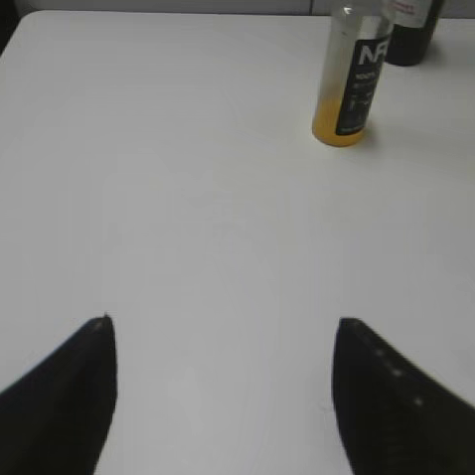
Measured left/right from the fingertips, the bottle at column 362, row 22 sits 11.7 centimetres to the right.
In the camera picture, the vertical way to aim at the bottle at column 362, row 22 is up.
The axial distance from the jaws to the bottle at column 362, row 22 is 33.8 centimetres.
